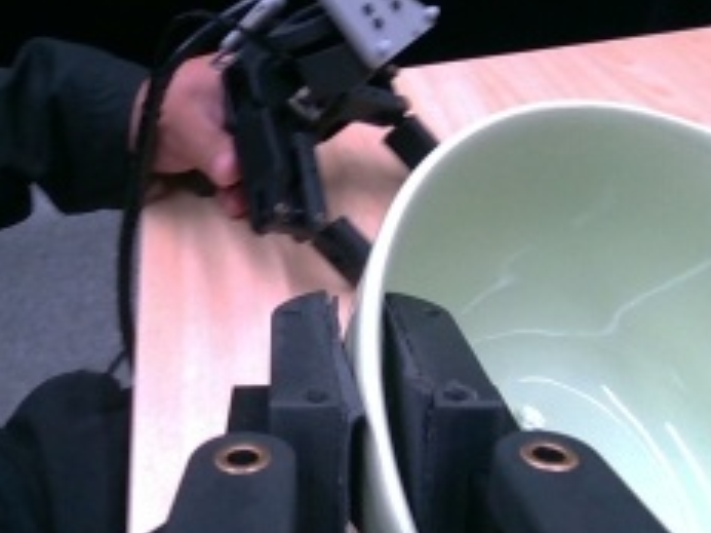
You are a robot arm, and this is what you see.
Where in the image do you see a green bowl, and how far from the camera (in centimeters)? (650, 395), 15.6 cm
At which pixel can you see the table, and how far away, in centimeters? (192, 337), 31.5 cm
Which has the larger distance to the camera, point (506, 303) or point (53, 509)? point (53, 509)
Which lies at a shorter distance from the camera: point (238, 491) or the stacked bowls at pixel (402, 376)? can't see any stacked bowls
